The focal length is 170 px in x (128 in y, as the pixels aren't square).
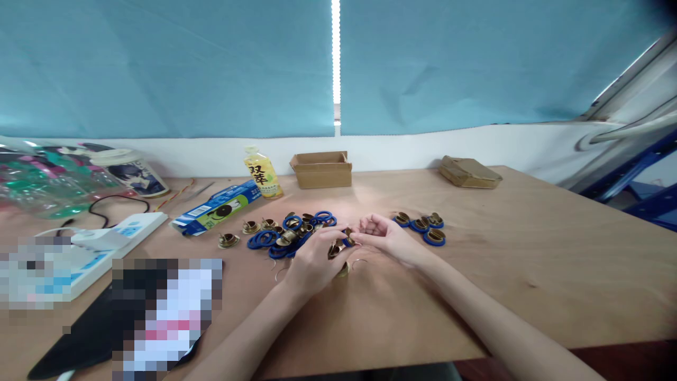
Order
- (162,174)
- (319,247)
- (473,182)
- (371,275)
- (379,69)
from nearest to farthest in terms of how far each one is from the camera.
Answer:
1. (319,247)
2. (371,275)
3. (379,69)
4. (473,182)
5. (162,174)

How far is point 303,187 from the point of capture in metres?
0.560

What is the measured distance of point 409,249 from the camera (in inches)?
9.74

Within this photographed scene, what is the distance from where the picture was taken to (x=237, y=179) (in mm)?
642

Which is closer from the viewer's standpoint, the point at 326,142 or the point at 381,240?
the point at 381,240

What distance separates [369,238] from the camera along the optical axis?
0.253m

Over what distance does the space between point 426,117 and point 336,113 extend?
12.19 inches

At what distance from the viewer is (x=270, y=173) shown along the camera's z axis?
449mm

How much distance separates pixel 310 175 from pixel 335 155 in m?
0.136

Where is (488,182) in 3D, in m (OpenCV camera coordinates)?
(0.440, -0.025, 0.509)

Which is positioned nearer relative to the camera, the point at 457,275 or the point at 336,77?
the point at 457,275

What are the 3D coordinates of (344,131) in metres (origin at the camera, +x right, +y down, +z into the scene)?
(-0.003, -0.255, 0.568)

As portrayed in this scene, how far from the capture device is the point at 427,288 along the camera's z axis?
0.886ft

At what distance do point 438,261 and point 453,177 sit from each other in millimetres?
455

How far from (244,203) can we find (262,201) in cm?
4.8

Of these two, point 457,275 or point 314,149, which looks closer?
point 457,275

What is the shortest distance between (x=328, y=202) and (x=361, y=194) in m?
0.109

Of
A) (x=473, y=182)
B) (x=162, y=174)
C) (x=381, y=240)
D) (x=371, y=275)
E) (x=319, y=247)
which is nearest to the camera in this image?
(x=319, y=247)

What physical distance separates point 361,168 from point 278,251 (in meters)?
0.527

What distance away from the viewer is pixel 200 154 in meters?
0.626

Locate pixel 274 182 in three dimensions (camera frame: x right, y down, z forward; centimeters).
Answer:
(-20.3, -2.1, 47.4)

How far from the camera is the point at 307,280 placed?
0.214m

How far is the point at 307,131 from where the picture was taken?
1.730 ft
